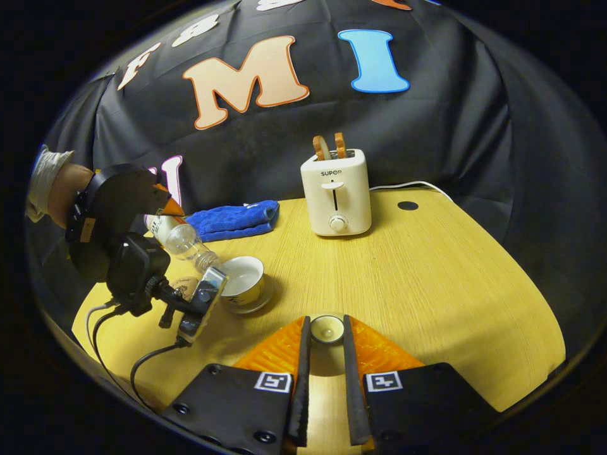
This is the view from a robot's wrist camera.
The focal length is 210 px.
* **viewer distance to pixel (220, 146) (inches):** 23.0
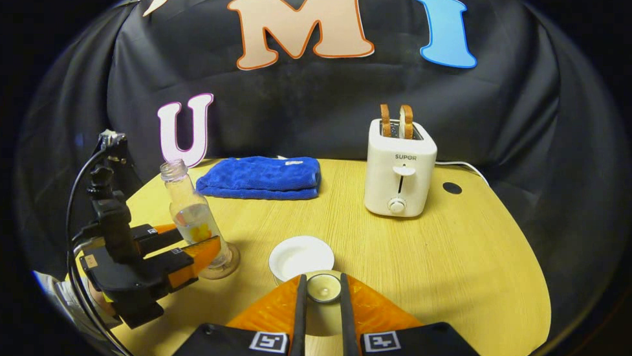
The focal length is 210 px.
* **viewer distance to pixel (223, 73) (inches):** 20.4
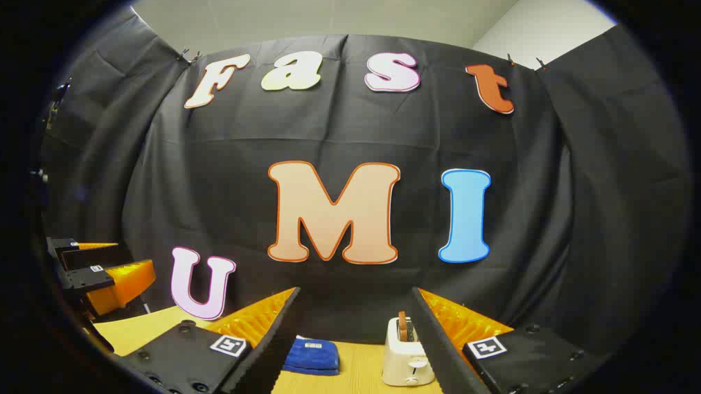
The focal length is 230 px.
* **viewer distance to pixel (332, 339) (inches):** 22.3
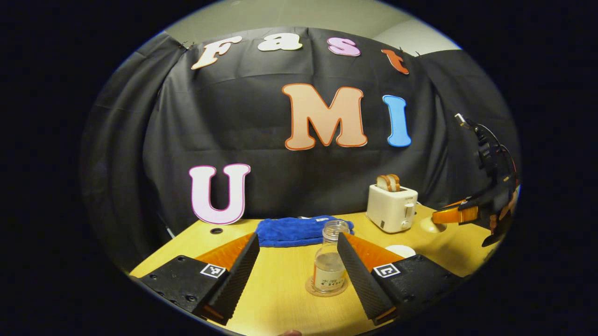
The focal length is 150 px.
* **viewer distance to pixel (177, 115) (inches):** 19.7
